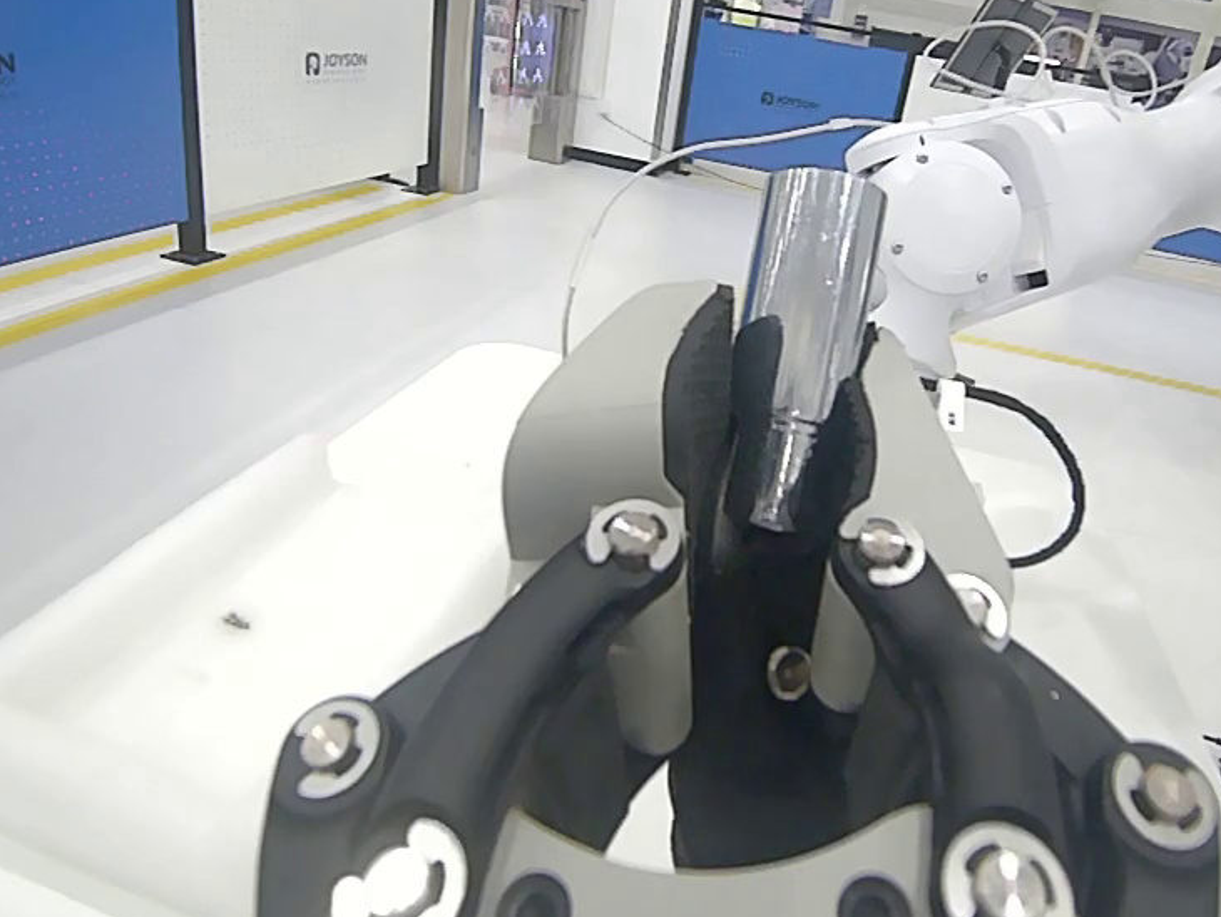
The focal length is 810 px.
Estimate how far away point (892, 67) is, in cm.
506.3
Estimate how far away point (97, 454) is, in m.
1.546
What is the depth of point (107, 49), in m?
2.113
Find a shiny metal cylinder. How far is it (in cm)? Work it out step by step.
Pixel: (817, 248)
Edges: (762, 525), (833, 171)
Size in the image = sqrt((833 - 762)^2 + (525 - 171)^2) = 361 px
True size ≈ 5.4 cm
Depth = focal length * true size / size in the image = 810 * 5.4 / 361 = 12.1 cm
